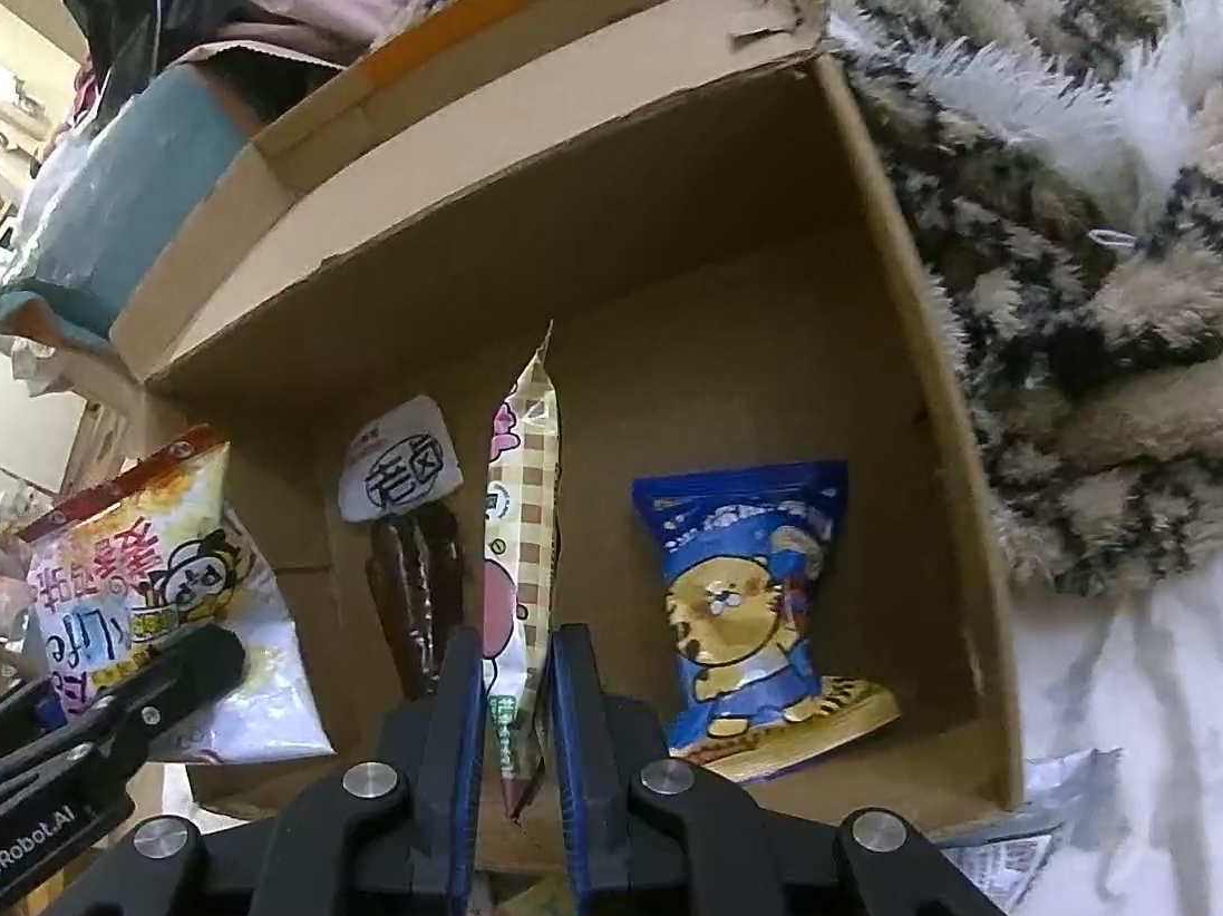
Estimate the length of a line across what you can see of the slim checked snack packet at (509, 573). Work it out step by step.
Real size ≈ 1.2 cm
Endpoints: (483, 572), (554, 576)
Apparent size = sqrt((554 - 483)^2 + (576 - 572)^2) = 71 px
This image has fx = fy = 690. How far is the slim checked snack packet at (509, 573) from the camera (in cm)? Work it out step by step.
Depth = focal length * real size / apparent size = 690 * 1.2 / 71 = 11.7 cm
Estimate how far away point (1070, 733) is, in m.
0.150
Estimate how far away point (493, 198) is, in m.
0.182
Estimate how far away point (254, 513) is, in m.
0.302
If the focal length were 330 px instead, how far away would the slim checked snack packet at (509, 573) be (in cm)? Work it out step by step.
Depth = focal length * real size / apparent size = 330 * 1.2 / 71 = 5.6 cm
